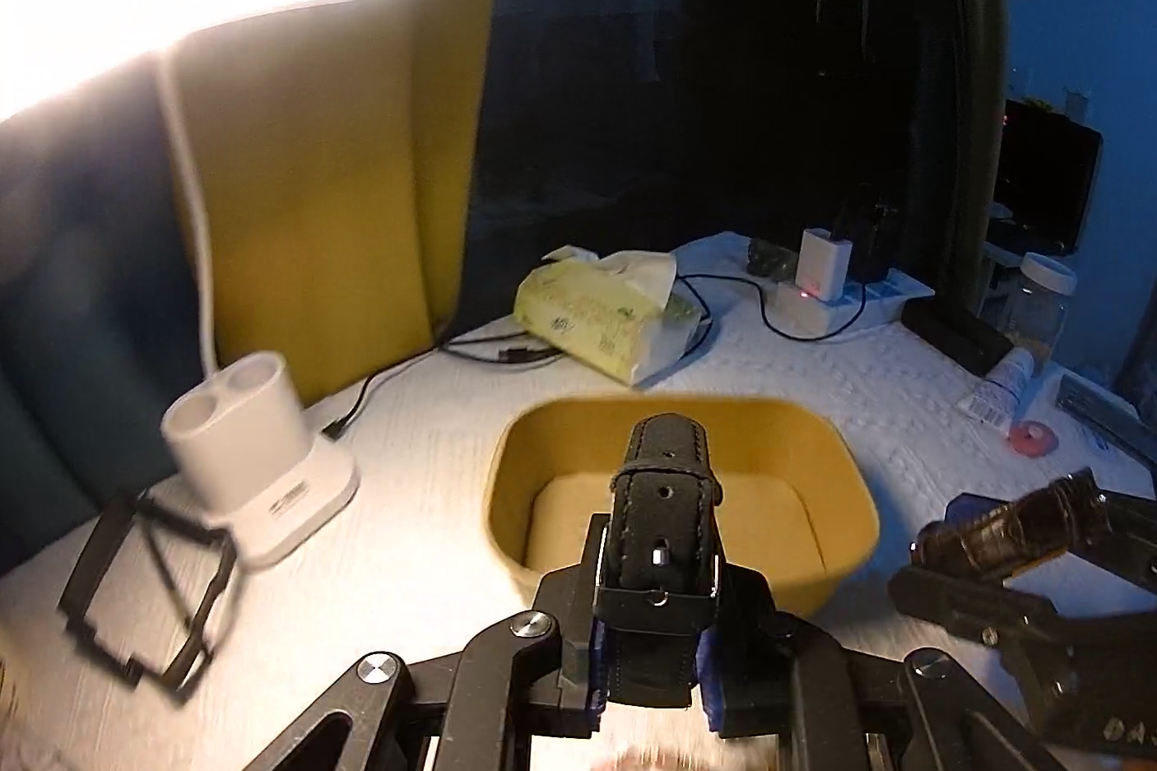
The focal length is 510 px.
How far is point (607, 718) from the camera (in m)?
0.172
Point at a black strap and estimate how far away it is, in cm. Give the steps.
Position in the image: (663, 545)
Edges: (602, 552), (715, 567)
Size in the image = sqrt((715 - 602)**2 + (567 - 552)**2) = 114 px
Actual size ~ 1.8 cm
Depth = focal length * actual size / size in the image = 510 * 1.8 / 114 = 8.1 cm
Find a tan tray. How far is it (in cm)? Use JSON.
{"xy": [796, 515], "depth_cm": 26.3}
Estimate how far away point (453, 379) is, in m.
0.361
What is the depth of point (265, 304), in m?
0.260
